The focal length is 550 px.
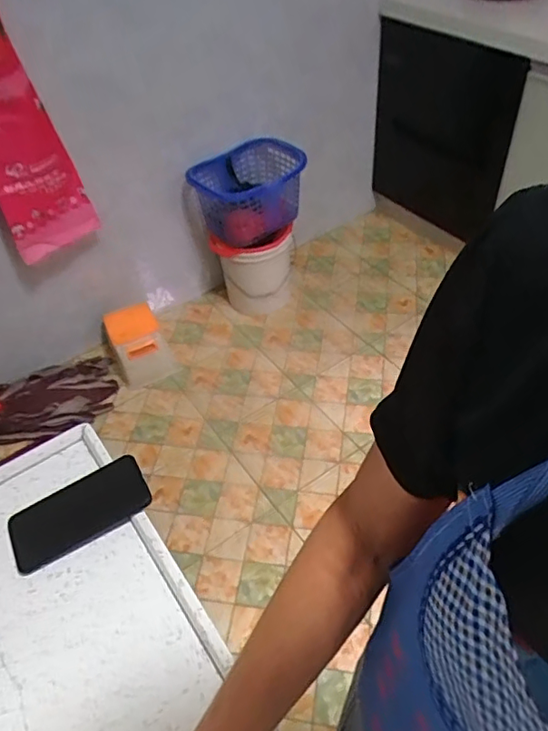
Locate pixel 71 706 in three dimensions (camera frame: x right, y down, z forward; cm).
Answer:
(-18.1, 30.3, 49.1)

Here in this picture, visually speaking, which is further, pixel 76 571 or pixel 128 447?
pixel 128 447

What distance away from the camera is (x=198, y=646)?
521 mm

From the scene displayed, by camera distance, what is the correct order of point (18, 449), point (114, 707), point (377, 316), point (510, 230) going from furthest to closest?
point (377, 316) → point (18, 449) → point (114, 707) → point (510, 230)

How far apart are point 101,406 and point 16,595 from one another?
49.17 inches

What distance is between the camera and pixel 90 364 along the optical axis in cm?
185.9

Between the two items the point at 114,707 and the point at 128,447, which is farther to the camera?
the point at 128,447

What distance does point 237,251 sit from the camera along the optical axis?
177.9 centimetres

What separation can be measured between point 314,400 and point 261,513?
420mm

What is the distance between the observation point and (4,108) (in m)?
1.249

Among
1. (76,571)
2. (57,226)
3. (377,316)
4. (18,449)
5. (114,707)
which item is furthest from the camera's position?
(377,316)

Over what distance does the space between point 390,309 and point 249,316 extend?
508 mm

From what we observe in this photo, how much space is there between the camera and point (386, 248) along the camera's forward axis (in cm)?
215.9

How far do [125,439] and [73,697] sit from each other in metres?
1.212

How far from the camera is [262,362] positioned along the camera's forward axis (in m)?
1.867

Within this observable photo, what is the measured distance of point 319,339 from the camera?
189.0 centimetres

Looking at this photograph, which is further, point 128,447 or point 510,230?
point 128,447

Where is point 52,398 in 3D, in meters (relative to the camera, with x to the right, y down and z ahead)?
(-0.710, 0.106, 1.765)

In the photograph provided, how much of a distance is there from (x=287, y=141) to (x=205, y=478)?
118.5 cm

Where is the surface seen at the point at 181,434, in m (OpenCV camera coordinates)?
(-0.279, 0.210, 1.671)

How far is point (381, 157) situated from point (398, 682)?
6.978ft

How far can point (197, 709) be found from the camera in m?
0.478

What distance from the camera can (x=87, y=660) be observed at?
518 mm
